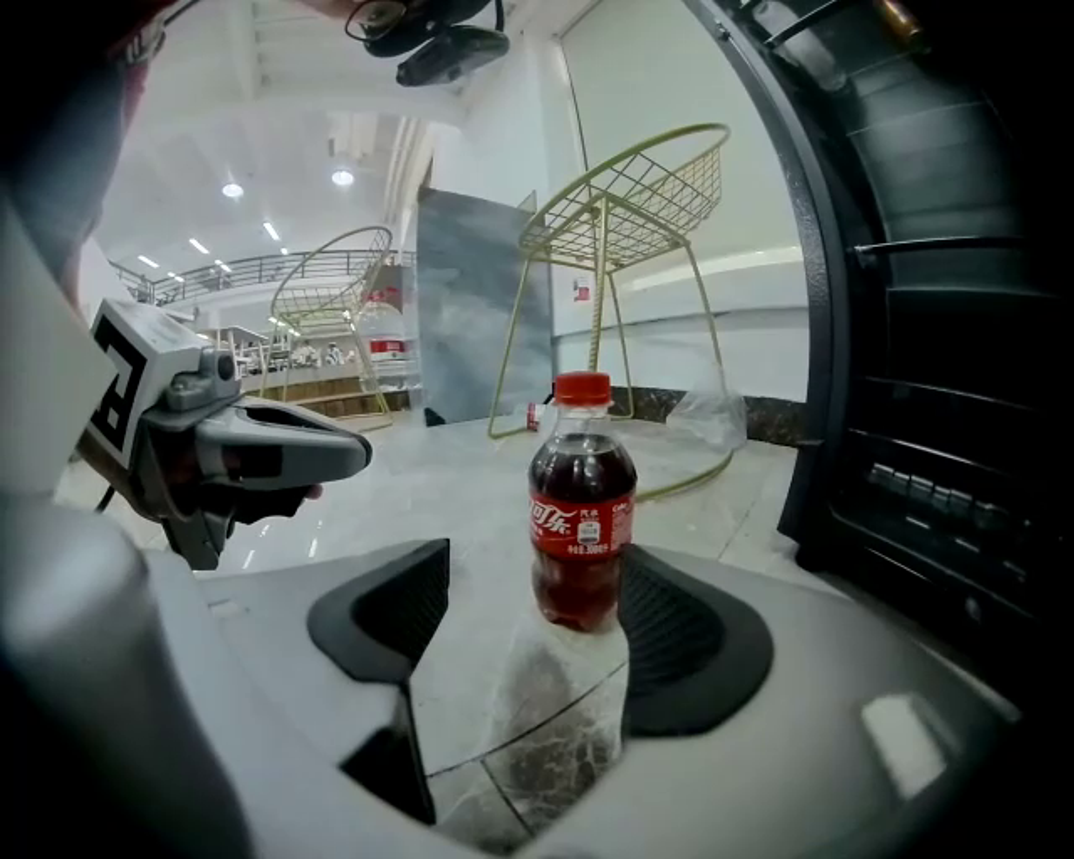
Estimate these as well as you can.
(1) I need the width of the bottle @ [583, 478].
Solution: About 51 mm
